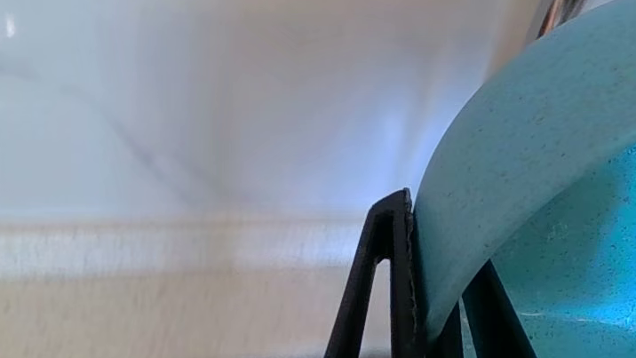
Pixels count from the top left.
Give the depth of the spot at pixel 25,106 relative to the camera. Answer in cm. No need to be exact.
39 cm.
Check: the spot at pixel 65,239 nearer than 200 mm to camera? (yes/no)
No.
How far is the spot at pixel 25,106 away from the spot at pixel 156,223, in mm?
121 mm.
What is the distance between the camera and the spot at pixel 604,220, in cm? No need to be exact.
15 cm.
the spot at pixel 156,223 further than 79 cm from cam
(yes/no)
No.
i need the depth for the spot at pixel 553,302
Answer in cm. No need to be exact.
16 cm.
